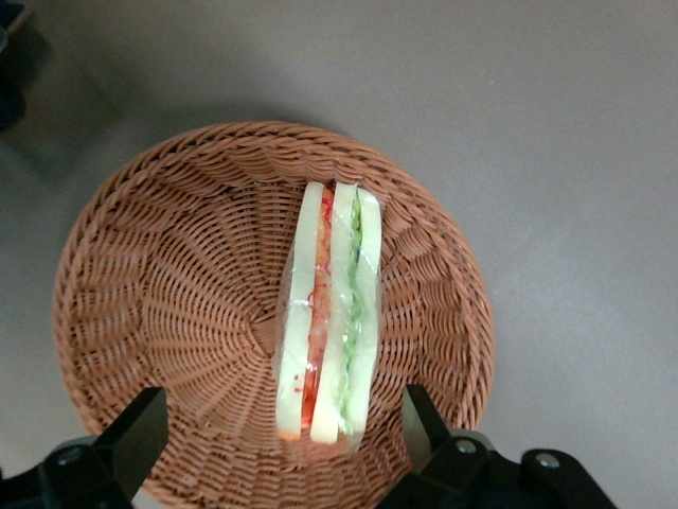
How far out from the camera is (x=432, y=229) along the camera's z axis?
0.785ft

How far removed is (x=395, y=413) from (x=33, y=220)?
32.1 centimetres

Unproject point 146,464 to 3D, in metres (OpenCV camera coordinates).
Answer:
(-0.062, 0.065, 0.129)

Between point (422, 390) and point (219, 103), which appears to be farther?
point (219, 103)

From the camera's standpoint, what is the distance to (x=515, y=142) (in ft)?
0.924

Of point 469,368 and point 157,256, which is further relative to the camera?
point 157,256

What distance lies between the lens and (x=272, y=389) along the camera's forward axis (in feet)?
1.029

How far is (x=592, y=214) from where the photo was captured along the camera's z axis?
11.32 inches

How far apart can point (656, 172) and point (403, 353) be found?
21.4 centimetres

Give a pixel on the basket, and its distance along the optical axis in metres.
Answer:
(168, 286), 0.305 metres

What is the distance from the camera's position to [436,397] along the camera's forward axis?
0.285m

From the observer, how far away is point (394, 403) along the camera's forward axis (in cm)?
31.3

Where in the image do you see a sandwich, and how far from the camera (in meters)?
(328, 319), 0.205 meters

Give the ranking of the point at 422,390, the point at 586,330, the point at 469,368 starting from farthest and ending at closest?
the point at 586,330
the point at 469,368
the point at 422,390

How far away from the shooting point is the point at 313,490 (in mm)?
311

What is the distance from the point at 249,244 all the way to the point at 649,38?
29.6cm

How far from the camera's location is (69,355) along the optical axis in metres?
0.281

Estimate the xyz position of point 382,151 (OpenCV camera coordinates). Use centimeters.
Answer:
(2.9, -7.7, 28.9)

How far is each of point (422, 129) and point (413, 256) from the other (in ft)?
0.289
